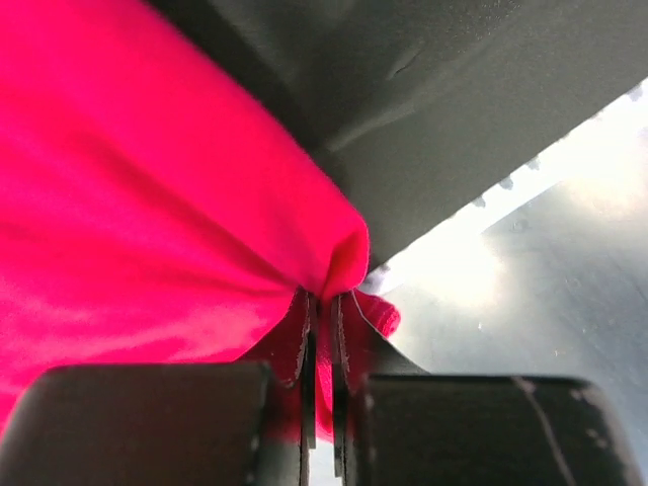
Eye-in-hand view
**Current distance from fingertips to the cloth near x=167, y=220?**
2.4 inches.

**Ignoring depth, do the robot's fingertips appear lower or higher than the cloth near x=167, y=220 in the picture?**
Lower.

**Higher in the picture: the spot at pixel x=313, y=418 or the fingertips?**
The fingertips.

